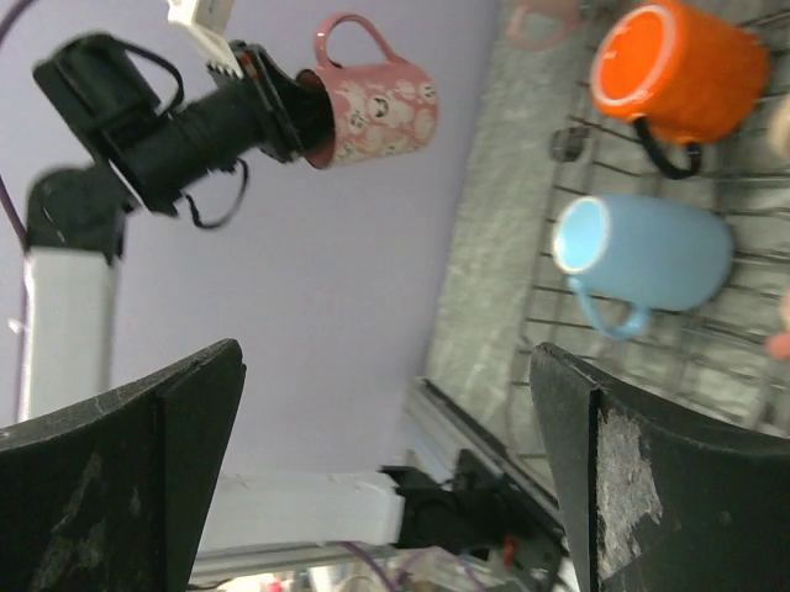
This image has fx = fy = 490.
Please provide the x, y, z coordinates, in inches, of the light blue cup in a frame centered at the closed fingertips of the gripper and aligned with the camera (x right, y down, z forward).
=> (6.9, -1.7, 7.2)
